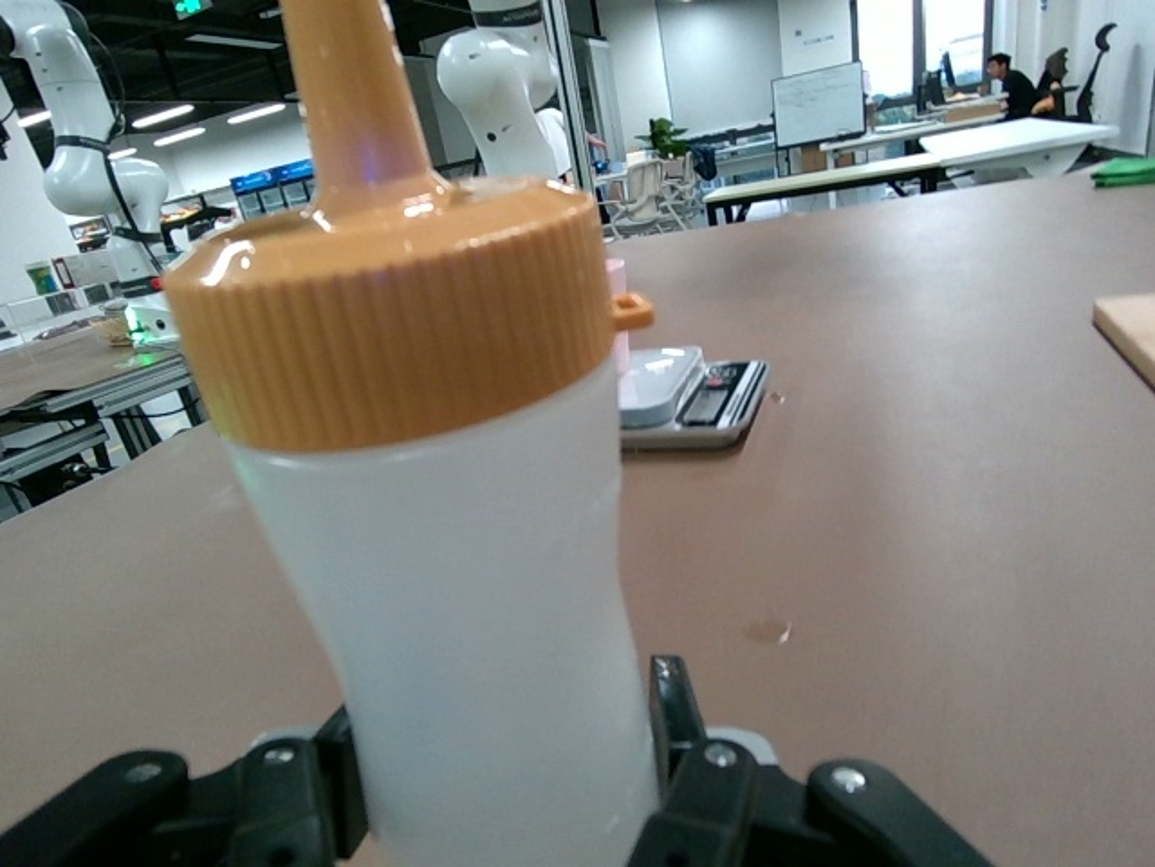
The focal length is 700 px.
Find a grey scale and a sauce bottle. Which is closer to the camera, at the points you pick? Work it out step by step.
Grey scale: at (695, 396), depth ~ 53.3 cm
Sauce bottle: at (453, 544), depth ~ 9.4 cm
Depths: 9.4 < 53.3
Closer to the camera: sauce bottle
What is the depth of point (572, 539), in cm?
10.4
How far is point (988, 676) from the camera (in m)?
0.254
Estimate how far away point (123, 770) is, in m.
0.108
